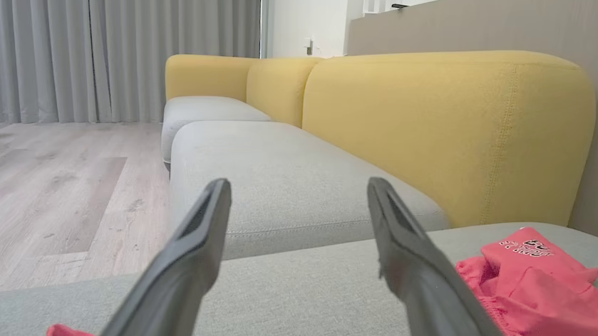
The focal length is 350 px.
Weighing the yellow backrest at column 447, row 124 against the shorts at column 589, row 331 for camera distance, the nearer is the shorts.
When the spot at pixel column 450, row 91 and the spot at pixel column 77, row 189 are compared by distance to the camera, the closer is the spot at pixel column 450, row 91.
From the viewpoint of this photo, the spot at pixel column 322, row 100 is 1475 millimetres away.
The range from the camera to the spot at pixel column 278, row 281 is 383 millimetres.
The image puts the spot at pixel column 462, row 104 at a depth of 775 millimetres.
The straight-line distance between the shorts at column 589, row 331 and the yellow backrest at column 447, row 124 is 624 millimetres.
